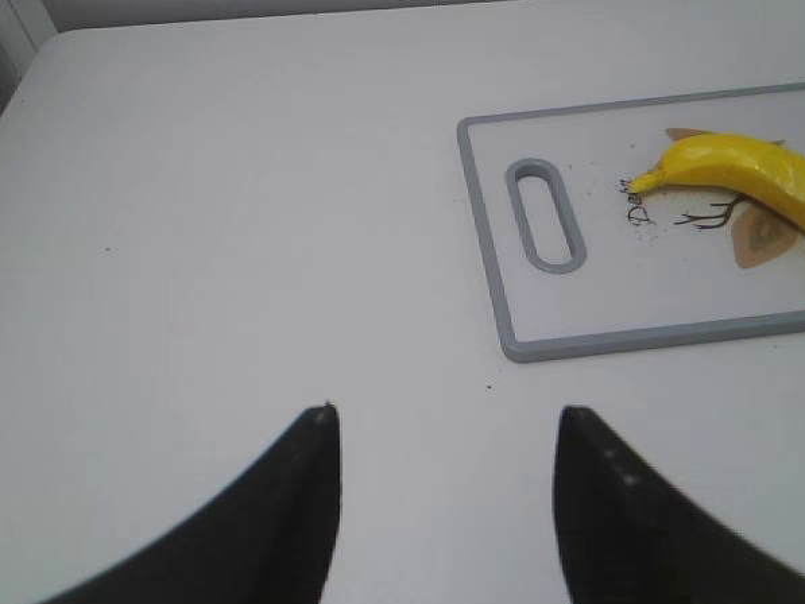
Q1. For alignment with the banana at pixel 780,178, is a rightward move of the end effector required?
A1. yes

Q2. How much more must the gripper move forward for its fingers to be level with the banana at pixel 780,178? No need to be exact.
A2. approx. 33cm

